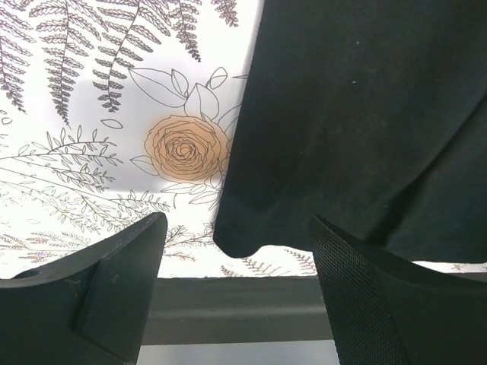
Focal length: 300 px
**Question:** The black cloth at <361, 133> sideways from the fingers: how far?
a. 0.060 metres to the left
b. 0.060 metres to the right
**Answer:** b. 0.060 metres to the right

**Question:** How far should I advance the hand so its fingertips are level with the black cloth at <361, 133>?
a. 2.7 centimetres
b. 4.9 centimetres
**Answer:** a. 2.7 centimetres

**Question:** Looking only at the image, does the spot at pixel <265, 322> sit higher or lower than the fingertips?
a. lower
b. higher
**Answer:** a. lower

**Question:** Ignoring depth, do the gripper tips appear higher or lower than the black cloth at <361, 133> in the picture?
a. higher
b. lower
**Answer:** b. lower

